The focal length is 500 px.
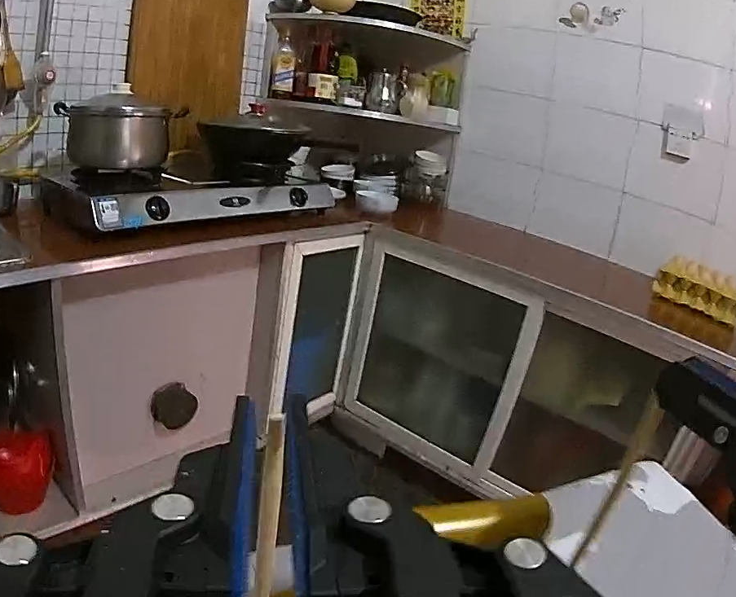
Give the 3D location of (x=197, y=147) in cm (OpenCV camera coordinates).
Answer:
(-53.2, -48.9, 149.4)

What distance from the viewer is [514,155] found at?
173.6 cm

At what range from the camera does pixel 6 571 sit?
49 millimetres

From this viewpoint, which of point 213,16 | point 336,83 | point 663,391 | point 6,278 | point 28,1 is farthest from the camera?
point 336,83

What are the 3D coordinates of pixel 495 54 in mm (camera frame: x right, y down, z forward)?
(510, -889, 1681)

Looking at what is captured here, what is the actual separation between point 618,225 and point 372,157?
1.00 m

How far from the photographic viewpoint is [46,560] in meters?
0.06

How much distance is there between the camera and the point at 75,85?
1132mm

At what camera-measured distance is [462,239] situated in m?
1.47

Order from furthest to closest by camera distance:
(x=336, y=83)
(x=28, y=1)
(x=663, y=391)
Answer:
(x=336, y=83)
(x=28, y=1)
(x=663, y=391)

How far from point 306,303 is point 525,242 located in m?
0.74

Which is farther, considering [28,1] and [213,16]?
[213,16]

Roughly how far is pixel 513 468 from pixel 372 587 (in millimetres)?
1428

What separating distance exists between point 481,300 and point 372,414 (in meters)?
0.54

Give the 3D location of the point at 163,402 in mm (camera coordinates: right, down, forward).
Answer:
(-486, 256, 1128)

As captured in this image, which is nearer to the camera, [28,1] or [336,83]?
[28,1]

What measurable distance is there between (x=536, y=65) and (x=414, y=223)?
30.07 inches

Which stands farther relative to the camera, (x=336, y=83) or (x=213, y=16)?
(x=336, y=83)

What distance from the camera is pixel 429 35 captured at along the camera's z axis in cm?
159.4

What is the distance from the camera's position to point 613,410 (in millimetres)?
1170

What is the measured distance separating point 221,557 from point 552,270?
135.3cm

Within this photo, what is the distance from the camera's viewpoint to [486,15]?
5.444 ft

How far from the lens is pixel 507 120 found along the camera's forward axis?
1.72m
